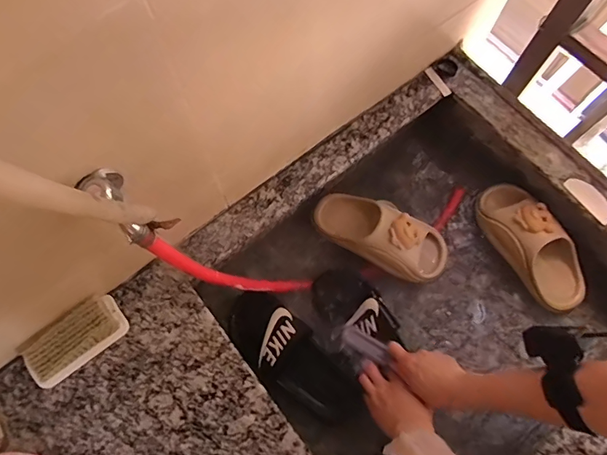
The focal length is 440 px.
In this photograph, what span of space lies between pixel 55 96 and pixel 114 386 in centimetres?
43.5

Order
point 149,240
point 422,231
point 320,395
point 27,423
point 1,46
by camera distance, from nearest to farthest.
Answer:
point 1,46 → point 149,240 → point 27,423 → point 320,395 → point 422,231

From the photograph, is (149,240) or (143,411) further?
(143,411)

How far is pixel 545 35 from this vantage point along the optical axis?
2.225ft

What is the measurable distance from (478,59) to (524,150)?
182 mm

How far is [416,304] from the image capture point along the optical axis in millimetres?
793

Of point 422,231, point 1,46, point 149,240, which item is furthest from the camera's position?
point 422,231

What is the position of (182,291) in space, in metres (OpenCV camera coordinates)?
(-0.178, 0.095, 0.643)

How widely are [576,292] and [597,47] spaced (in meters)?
0.39

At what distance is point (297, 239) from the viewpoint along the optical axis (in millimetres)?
834

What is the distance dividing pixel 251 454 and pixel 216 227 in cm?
32.1

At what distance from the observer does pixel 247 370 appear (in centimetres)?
60.9

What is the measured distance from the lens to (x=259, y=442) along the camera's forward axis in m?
0.57

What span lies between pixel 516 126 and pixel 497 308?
31.8 cm

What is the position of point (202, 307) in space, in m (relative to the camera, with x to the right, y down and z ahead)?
(-0.147, 0.116, 0.636)

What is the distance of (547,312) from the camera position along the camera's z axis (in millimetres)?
791

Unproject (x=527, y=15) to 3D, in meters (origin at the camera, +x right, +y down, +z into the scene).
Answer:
(0.336, -0.318, 0.677)

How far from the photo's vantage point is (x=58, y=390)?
0.59m

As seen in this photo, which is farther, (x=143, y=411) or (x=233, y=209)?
(x=233, y=209)

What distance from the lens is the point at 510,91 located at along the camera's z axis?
0.77 m

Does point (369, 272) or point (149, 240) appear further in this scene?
point (369, 272)

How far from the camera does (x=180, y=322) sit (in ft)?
2.06

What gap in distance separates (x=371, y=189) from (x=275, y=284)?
0.930ft
